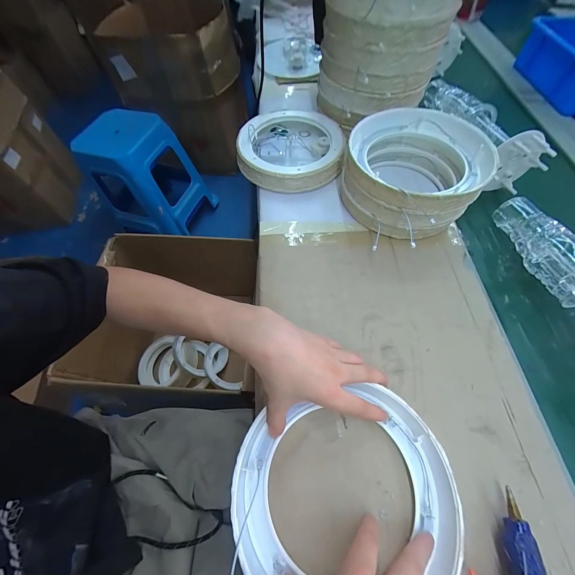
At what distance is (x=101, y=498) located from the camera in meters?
0.339

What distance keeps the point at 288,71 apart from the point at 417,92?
1.234 ft

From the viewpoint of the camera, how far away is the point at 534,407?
0.320 metres

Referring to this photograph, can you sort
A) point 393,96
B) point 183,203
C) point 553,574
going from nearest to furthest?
1. point 553,574
2. point 393,96
3. point 183,203

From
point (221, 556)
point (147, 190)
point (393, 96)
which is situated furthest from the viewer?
point (147, 190)

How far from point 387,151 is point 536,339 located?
39.3 centimetres

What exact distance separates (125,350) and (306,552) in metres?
1.029

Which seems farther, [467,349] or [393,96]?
[393,96]

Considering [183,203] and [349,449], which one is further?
[183,203]

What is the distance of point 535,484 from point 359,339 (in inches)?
9.21

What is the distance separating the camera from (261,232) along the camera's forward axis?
448mm

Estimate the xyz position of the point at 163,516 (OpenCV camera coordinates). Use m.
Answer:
(-0.158, 0.292, 0.332)

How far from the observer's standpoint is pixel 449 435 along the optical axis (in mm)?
304

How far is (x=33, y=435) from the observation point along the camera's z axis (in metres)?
0.271

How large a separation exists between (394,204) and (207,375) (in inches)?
34.13

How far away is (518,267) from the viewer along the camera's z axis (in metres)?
0.423

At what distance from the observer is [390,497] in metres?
0.277

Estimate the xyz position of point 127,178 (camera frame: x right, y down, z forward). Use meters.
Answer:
(-0.664, -0.451, 1.079)

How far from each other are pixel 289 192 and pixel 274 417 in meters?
0.378

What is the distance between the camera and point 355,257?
417mm

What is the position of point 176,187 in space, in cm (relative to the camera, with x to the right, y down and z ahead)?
(-67.1, -60.4, 157.9)

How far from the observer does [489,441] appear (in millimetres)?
301
